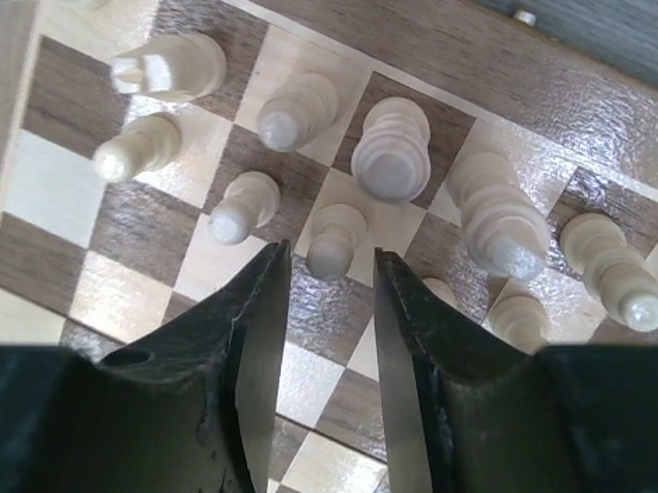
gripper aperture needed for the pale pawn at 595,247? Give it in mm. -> 14 millimeters.
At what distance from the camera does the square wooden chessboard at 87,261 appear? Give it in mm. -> 177 millimeters.
